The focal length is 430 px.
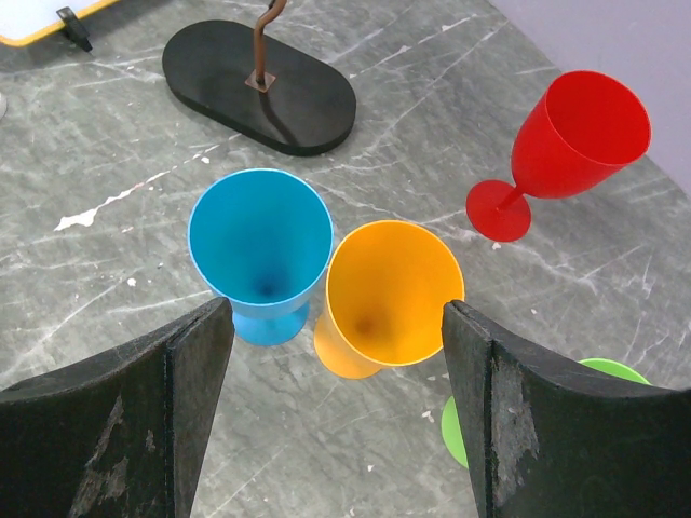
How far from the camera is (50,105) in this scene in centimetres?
43.2

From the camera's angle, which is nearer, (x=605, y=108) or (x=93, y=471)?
(x=93, y=471)

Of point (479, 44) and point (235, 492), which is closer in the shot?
point (235, 492)

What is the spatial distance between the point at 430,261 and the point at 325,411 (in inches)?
7.00

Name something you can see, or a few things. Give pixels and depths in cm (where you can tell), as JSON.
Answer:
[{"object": "red goblet", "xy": [572, 135]}, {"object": "worktop", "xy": [518, 65], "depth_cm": 54.6}, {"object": "blue goblet", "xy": [260, 243], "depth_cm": 31.7}, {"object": "orange goblet", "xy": [391, 291], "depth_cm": 32.1}]

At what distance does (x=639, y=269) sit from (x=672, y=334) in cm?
7.4

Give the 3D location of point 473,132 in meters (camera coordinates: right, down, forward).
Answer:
(0.141, -0.145, 0.498)

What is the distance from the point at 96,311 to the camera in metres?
0.369

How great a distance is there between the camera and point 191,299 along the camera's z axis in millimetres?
384

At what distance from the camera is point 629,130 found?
32.6 cm

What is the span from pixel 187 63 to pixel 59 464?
0.478 meters

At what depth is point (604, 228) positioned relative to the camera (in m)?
0.476

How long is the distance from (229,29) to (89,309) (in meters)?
0.332

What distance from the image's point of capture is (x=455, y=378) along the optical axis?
0.134 meters

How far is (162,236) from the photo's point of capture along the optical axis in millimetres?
401

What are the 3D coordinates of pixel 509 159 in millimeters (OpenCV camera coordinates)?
(180, -112, 491)

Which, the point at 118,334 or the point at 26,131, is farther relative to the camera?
the point at 26,131

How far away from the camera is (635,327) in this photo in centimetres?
43.9
